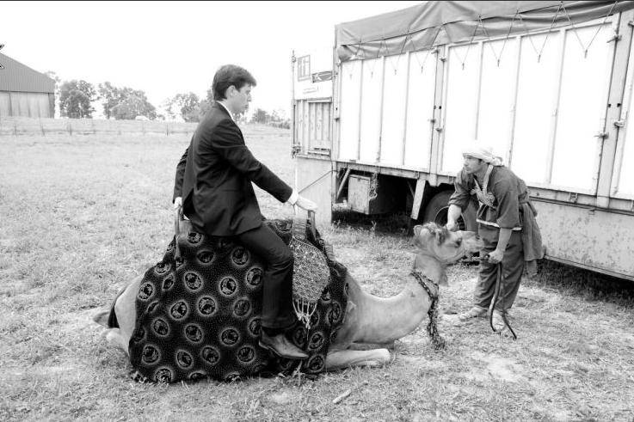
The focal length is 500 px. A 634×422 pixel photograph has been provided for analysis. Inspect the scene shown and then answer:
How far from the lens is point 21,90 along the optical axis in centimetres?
4359

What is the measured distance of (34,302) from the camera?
507 cm

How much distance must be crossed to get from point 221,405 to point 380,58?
19.5 ft

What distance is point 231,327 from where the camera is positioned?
134 inches

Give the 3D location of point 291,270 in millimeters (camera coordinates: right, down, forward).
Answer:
(-172, 396, 3316)

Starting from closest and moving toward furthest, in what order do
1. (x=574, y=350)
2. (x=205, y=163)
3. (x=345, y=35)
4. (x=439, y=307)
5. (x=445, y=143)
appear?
(x=205, y=163) → (x=574, y=350) → (x=439, y=307) → (x=445, y=143) → (x=345, y=35)

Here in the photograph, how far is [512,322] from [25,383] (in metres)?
4.08

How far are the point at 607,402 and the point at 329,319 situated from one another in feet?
6.38

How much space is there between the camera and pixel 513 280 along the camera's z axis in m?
4.46

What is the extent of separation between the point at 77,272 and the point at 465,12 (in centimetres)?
569

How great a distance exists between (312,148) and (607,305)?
226 inches

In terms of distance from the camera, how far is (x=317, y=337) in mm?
3486

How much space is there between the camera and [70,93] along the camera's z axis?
76.3 m

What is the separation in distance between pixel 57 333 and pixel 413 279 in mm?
3112

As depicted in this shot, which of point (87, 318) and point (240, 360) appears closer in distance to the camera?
point (240, 360)

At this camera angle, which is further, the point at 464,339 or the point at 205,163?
the point at 464,339

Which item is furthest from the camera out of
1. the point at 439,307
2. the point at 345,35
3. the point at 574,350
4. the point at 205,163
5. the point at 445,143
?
the point at 345,35

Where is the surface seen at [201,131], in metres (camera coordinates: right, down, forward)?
(-0.73, -0.51, 3.16)

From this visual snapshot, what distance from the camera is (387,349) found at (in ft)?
12.9

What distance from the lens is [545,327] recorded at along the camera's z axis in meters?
4.60

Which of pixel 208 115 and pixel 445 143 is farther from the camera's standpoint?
pixel 445 143

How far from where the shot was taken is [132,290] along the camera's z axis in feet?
11.7

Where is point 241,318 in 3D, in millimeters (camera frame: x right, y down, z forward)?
(-518, 736, 3402)
